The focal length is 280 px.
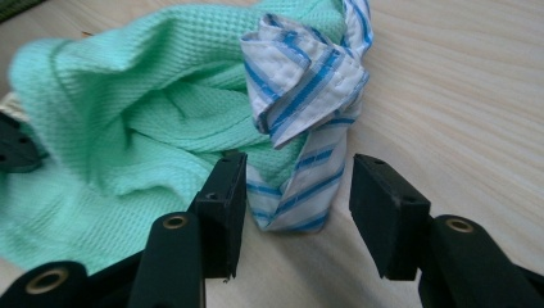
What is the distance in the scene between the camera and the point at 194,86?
15.0cm

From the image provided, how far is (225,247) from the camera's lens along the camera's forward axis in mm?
70

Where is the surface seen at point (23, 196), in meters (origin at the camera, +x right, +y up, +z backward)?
(-0.128, -0.022, -0.143)

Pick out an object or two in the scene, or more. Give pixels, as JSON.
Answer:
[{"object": "striped cloth", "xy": [302, 84]}]

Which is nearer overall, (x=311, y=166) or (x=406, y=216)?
(x=406, y=216)

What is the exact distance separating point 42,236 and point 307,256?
0.126m

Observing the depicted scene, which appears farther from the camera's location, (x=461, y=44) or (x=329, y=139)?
(x=461, y=44)

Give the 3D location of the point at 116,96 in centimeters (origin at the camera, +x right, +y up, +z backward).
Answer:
(-7.7, 2.8, -13.7)

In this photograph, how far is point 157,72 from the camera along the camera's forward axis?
0.137 meters

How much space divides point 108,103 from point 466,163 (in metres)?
0.175

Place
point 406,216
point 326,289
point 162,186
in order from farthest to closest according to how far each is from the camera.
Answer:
1. point 162,186
2. point 326,289
3. point 406,216

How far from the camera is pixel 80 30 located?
22.0 cm

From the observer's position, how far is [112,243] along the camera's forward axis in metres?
0.122

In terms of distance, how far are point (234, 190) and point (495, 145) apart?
0.132 m

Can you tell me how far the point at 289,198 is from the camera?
11.7 cm

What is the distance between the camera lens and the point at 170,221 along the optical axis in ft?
0.219

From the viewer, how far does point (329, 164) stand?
121mm

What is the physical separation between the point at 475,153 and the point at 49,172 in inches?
8.54
